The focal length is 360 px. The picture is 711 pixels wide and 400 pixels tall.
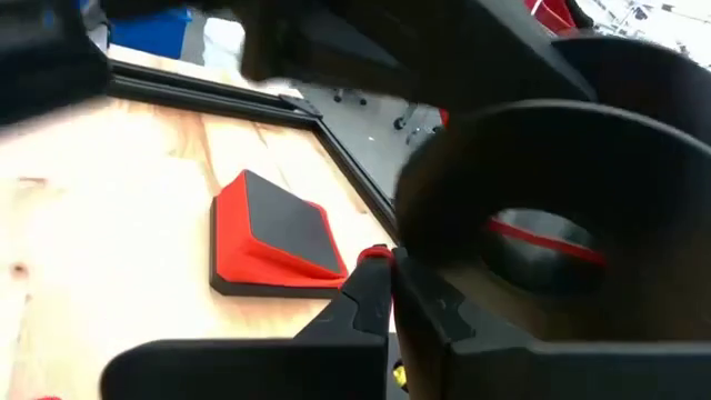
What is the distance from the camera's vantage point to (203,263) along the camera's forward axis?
282 mm

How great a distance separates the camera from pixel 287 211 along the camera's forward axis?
319mm

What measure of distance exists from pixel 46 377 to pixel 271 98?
1.528ft

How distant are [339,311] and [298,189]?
368mm

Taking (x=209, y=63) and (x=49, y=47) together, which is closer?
(x=49, y=47)

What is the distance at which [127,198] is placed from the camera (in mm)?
305

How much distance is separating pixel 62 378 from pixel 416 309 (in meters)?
0.211

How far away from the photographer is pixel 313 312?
28.8cm

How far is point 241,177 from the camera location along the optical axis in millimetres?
314

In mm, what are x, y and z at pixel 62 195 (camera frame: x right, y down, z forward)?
(-232, -6, 280)

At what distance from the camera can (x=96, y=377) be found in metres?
0.192

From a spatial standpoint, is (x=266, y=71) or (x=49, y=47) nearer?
(x=49, y=47)

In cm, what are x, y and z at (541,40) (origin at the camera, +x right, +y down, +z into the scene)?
(4.2, -3.7, 8.1)

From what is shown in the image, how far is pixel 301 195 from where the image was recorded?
0.421 meters

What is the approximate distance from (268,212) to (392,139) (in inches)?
112.93

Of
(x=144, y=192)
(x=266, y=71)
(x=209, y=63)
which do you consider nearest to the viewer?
(x=266, y=71)

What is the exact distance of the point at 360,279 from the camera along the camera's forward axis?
82 mm
